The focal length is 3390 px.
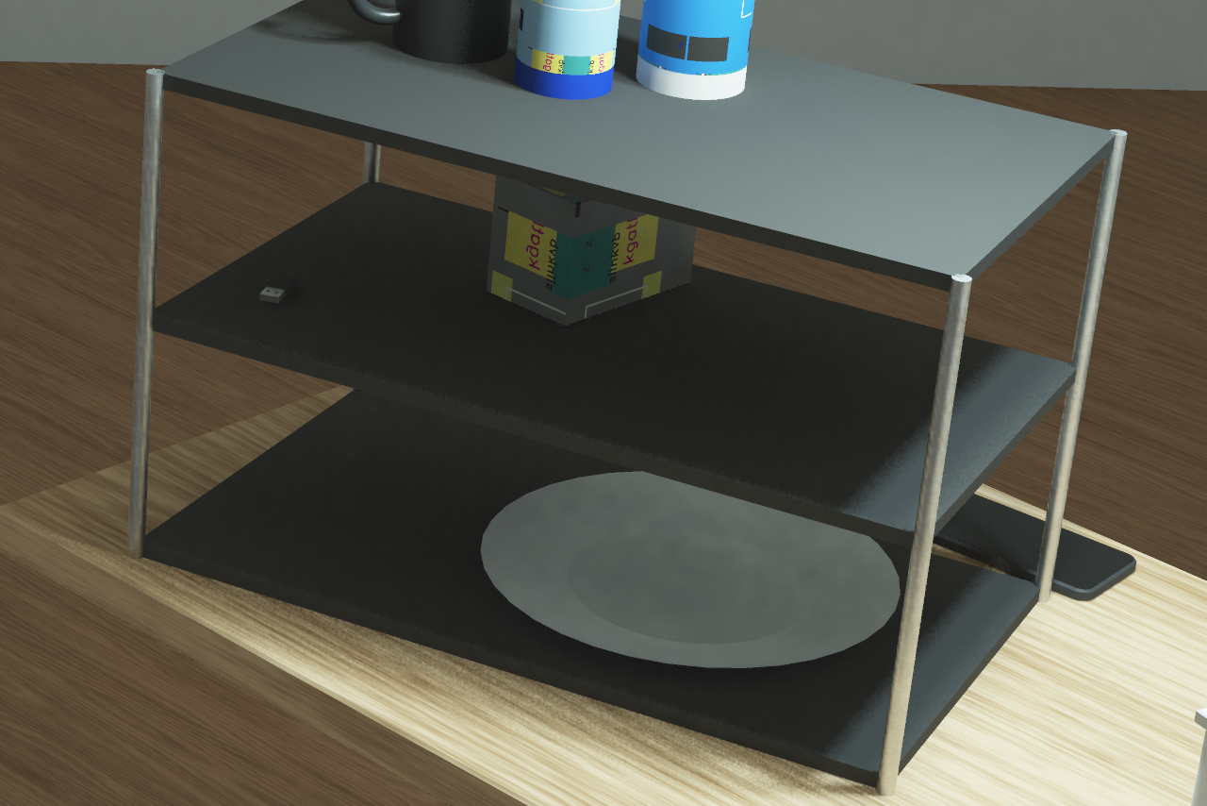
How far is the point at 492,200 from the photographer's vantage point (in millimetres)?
5221

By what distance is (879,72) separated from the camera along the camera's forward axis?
5.90 m

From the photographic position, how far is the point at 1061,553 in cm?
216.5

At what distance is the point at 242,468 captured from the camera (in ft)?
7.10

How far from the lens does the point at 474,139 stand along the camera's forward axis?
188.3 cm

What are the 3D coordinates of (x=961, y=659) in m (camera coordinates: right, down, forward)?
(0.213, 0.153, 2.021)

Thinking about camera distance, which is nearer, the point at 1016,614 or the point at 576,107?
the point at 576,107

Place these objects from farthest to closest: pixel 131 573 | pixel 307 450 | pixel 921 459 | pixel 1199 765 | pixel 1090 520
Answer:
pixel 1090 520 > pixel 307 450 > pixel 131 573 > pixel 921 459 > pixel 1199 765

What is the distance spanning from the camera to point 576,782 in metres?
1.87

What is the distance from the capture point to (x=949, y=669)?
200.8 centimetres

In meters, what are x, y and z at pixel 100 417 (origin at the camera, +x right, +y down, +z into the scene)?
(-0.651, 0.019, 4.389)

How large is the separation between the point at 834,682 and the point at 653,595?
0.14 m

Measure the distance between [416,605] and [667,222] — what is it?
0.28 metres

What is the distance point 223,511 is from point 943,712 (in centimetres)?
46.9

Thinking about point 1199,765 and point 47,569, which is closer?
point 1199,765

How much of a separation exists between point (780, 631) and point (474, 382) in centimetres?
24.3

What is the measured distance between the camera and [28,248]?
4.88 m
